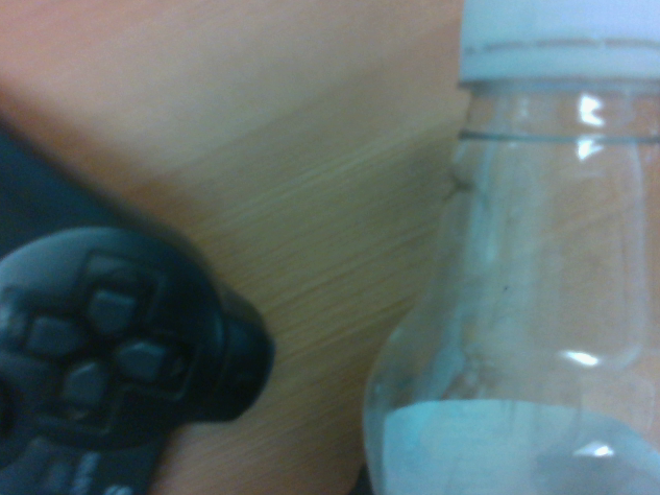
Estimate the distance from the camera to the spot at [316, 401].
(A) 11 inches
(B) 51 inches
(C) 24 inches
(D) 5 inches
D

Estimate the distance from the camera to the spot at [315, 122].
(A) 14 inches
(B) 8 inches
(C) 5 inches
C

Estimate the distance from the camera to the spot at [255, 433].
(A) 11 inches
(B) 5 inches
(C) 2 inches
(D) 23 inches
B

Estimate the distance from the camera to the spot at [312, 408].
(A) 33 inches
(B) 5 inches
(C) 18 inches
(D) 10 inches
B

Estimate the distance from the camera to the spot at [33, 20].
(A) 2 inches
(B) 5 inches
B

